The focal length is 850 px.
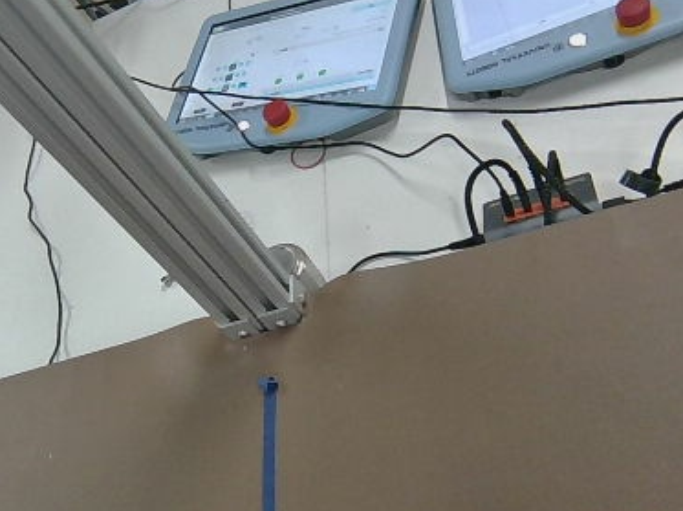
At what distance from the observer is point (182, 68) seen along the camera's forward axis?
111.8 centimetres

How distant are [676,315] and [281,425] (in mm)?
275

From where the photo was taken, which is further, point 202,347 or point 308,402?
point 202,347

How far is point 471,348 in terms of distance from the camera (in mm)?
590

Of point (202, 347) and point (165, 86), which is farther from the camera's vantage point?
point (165, 86)

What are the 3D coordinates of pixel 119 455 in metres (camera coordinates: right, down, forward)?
(-0.177, 0.160, 0.660)

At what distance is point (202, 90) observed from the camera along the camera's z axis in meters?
1.02

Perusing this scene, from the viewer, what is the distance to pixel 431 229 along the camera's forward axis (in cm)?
79.6

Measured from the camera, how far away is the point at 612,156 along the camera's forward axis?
0.76 metres

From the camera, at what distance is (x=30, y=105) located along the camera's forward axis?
1.540 ft

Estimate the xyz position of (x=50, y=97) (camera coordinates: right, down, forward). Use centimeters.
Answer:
(-16.3, -8.8, 46.6)

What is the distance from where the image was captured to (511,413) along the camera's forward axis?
55.4 centimetres

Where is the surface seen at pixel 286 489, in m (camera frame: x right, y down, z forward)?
(-0.038, 0.164, 0.584)

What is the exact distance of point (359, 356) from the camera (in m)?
0.62

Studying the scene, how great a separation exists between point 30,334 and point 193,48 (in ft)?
1.35

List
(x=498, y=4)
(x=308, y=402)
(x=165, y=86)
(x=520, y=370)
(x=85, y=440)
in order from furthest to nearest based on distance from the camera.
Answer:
1. (x=165, y=86)
2. (x=498, y=4)
3. (x=85, y=440)
4. (x=308, y=402)
5. (x=520, y=370)

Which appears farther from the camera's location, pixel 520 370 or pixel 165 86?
pixel 165 86

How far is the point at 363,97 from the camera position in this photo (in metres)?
0.89

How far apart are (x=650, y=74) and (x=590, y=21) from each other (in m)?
0.07

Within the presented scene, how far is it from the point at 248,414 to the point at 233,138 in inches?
15.72

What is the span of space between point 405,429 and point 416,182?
32.4cm

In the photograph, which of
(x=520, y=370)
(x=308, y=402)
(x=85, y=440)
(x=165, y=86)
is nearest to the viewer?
(x=520, y=370)

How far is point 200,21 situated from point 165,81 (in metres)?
0.11
